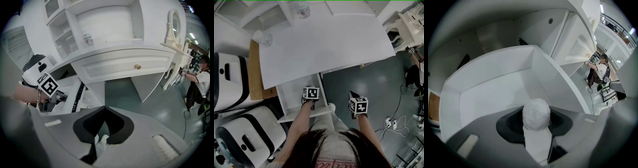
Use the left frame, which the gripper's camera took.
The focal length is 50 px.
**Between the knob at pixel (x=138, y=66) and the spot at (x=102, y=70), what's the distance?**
approx 16.5cm

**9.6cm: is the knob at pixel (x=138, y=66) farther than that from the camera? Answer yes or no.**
yes

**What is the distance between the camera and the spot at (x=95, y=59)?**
About 19.0cm.

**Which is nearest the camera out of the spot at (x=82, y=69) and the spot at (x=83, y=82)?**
Looks like the spot at (x=82, y=69).

